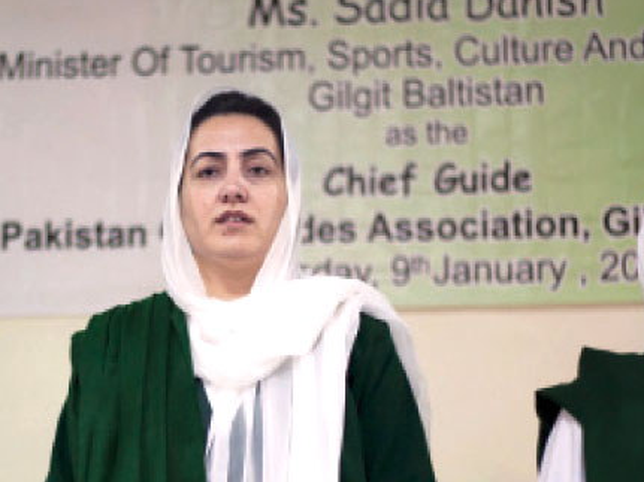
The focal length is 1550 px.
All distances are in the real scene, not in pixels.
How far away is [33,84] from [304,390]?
5.79 ft

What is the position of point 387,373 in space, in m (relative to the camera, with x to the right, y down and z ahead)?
(0.10, 0.21, 2.43)

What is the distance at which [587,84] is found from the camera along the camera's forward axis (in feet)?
12.4

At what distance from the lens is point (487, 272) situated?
3720 mm

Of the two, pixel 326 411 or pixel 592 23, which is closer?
pixel 326 411

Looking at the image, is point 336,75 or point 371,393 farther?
point 336,75

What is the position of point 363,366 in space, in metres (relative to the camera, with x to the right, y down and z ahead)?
(0.07, 0.20, 2.43)

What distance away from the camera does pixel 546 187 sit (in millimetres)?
3748

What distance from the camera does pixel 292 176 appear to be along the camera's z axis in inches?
102

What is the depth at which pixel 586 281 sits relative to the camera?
3.71 meters

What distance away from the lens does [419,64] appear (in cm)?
382

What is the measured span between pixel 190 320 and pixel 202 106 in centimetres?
38

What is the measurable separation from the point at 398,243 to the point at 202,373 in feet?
4.56

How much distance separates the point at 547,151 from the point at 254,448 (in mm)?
1639

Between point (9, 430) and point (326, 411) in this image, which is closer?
point (326, 411)

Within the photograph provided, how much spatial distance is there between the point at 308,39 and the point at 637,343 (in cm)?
108

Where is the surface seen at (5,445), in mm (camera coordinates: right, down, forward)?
(-779, 504, 3769)

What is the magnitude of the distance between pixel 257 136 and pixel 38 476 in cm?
151

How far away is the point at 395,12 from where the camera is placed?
3.84 meters

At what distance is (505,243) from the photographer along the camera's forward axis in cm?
373

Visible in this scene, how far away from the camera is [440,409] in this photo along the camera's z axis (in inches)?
147
